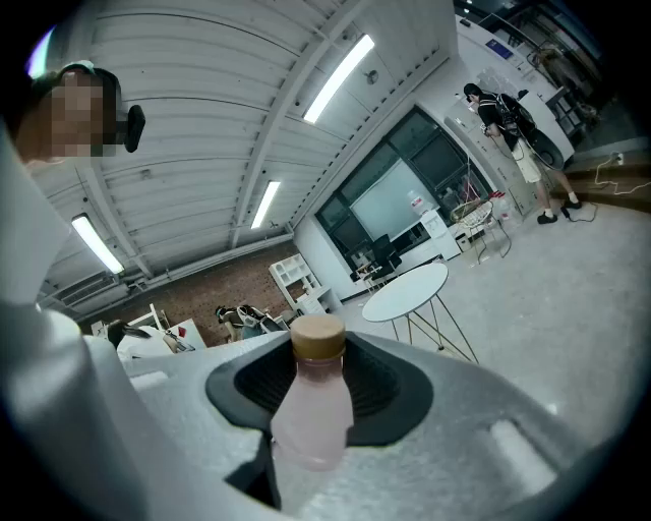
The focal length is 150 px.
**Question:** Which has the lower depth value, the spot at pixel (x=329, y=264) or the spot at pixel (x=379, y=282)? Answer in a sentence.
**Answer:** In this photo, of the spot at pixel (x=329, y=264) and the spot at pixel (x=379, y=282), the one closer to the camera is the spot at pixel (x=379, y=282).

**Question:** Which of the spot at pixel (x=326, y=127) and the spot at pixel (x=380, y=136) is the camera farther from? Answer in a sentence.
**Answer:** Of the two, the spot at pixel (x=326, y=127) and the spot at pixel (x=380, y=136), the farther is the spot at pixel (x=380, y=136).

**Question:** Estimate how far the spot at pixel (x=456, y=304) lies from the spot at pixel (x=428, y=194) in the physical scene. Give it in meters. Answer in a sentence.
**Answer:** The distance of the spot at pixel (x=428, y=194) from the spot at pixel (x=456, y=304) is about 2.18 m.

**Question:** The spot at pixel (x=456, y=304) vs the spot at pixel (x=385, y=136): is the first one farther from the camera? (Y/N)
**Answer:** N

